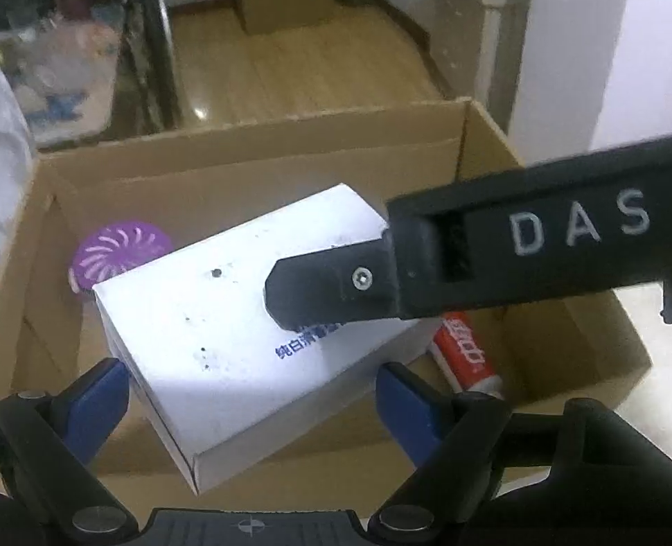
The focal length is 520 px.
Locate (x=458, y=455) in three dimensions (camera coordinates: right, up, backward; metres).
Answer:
(0.022, -0.031, -0.083)

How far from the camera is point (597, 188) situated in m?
0.070

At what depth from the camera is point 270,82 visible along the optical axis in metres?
1.702

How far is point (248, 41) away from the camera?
193.4cm

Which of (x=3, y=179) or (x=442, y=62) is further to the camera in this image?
(x=442, y=62)

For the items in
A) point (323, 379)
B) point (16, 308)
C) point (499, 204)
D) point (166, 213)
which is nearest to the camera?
point (499, 204)

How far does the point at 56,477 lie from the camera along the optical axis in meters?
0.066

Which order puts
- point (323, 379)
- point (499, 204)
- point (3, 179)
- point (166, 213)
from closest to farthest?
point (499, 204) → point (323, 379) → point (166, 213) → point (3, 179)

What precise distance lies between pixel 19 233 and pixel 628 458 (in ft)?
0.976

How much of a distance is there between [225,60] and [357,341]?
191.3 centimetres

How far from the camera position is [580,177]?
70mm

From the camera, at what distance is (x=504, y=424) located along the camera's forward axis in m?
0.094

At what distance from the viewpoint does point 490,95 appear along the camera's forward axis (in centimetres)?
137.3

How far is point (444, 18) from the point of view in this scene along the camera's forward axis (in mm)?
1486

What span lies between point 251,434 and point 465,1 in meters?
1.462

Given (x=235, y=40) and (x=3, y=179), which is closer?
(x=3, y=179)

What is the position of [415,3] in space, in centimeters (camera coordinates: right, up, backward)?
(35.7, 107.9, -189.9)

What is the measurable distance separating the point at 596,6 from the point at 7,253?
0.991m

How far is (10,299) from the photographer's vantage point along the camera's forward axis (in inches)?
9.22

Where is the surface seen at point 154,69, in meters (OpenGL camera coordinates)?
(-0.498, 0.575, -1.318)

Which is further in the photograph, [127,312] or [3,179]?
[3,179]

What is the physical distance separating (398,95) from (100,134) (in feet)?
3.871

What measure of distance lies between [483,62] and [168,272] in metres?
1.385
